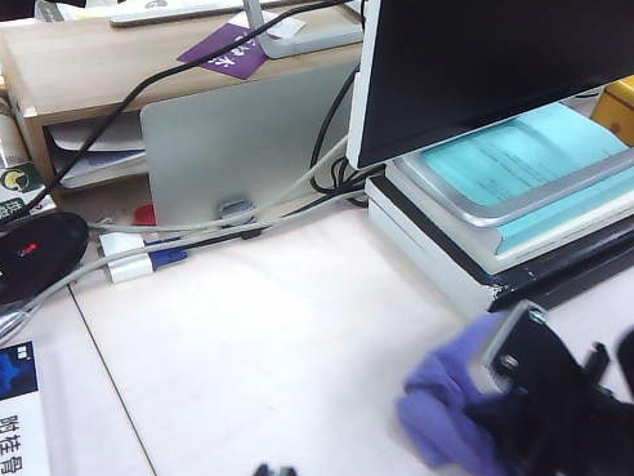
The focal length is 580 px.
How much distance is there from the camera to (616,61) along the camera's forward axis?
1.897 ft

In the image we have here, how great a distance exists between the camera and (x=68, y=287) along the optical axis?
576 mm

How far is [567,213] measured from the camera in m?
0.587

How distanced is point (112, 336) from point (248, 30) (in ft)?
1.322

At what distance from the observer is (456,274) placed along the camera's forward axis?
0.576 metres

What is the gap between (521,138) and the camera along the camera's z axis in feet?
2.159

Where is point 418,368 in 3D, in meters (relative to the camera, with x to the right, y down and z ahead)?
(0.086, 0.111, 0.494)

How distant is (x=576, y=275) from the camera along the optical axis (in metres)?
0.600

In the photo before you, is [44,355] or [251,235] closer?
[44,355]

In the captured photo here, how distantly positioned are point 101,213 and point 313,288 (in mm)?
247

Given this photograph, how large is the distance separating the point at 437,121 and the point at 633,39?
0.258 meters

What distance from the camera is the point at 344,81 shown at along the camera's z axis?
2.046 feet

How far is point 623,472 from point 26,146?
617 millimetres

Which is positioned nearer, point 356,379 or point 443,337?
point 356,379

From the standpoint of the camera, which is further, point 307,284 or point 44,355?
point 307,284

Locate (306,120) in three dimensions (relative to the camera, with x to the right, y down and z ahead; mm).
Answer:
(-12, -126, 629)

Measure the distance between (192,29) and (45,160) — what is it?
249 mm

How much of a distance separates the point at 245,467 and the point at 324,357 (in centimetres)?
12.2

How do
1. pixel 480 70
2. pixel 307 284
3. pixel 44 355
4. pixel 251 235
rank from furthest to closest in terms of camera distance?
pixel 251 235 > pixel 307 284 > pixel 44 355 > pixel 480 70

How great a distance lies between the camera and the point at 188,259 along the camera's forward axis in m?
0.616

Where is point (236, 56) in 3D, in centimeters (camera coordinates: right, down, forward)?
(-9.1, -20.7, 67.0)

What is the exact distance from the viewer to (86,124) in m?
0.581

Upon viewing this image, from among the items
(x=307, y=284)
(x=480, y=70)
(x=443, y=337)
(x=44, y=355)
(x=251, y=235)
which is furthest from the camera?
(x=251, y=235)
